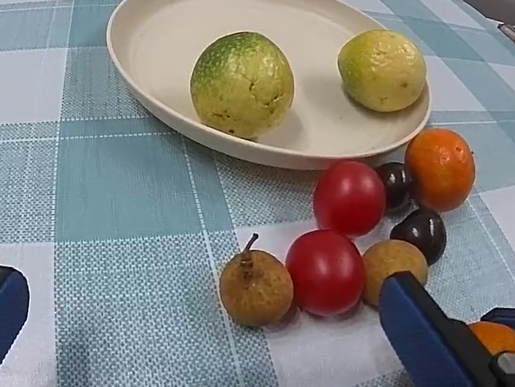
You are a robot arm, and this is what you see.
The estimated width of the small brown fruit seen at x=254, y=283 is 2.4 cm.
The cream round plate seen at x=163, y=27 and the small brown fruit seen at x=254, y=283 sit about 19.2 cm from each other.
Of the pair the green fruit seen at x=242, y=79 and the cream round plate, the one farther out is the cream round plate.
